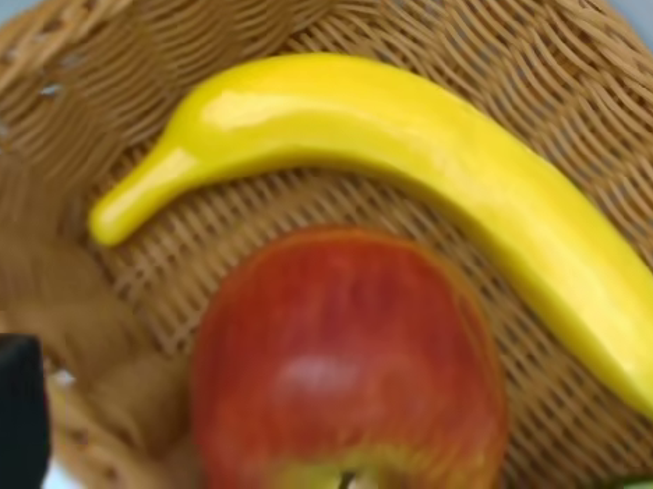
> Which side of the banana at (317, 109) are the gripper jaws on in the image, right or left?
right
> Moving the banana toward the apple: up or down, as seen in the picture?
down
